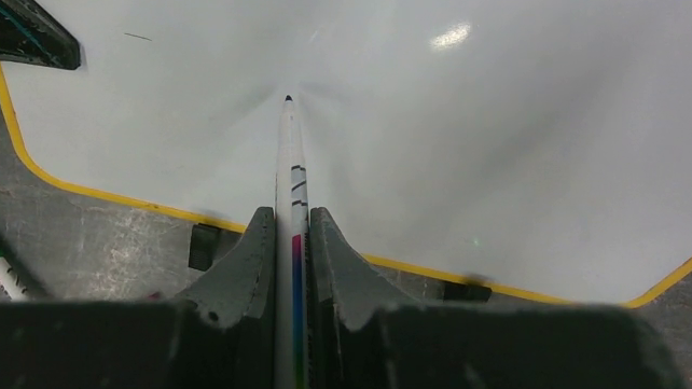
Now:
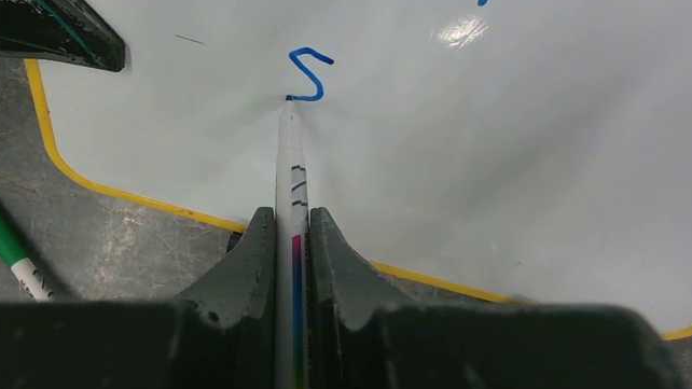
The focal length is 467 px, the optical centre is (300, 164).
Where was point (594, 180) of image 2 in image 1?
[525, 153]
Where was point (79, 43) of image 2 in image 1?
[35, 44]
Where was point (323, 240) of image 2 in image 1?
on the gripper
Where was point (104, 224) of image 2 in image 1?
[76, 223]
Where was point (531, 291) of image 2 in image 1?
[486, 268]
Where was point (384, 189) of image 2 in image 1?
[333, 172]
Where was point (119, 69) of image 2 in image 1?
[74, 67]
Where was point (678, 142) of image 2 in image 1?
[594, 112]
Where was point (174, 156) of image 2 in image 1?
[134, 151]
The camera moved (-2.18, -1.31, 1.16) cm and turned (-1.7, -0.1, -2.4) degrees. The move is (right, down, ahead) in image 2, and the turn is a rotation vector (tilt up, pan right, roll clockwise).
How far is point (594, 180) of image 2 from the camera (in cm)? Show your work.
In image 1: (525, 153)
Lens distortion: small
Without the rotation = (525, 153) rotated by (1.7, 0.1, 2.4) degrees = (527, 149)
Shift in x = 527 − 594 = -67 px
Pixels from centre = 527 − 300 = 227 px
Depth = (focal length × move right − pixels from centre × move ahead) ÷ shift = (467 × (-2.18) − 227 × 1.16) ÷ (-67) = (-1018.06 − 263.32) ÷ (-67) = -1281.38 ÷ (-67) = 19.1 cm
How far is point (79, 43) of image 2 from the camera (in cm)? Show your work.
In image 1: (35, 44)
Lens distortion: small
Without the rotation = (35, 44) rotated by (1.7, 0.1, 2.4) degrees = (39, 18)
Shift in x = 39 − 79 = -40 px
Pixels from centre = 39 − 300 = -261 px
Depth = (focal length × move right − pixels from centre × move ahead) ÷ shift = (467 × (-2.18) − (-261) × 1.16) ÷ (-40) = (-1018.06 − (-302.76)) ÷ (-40) = -715.3 ÷ (-40) = 17.9 cm
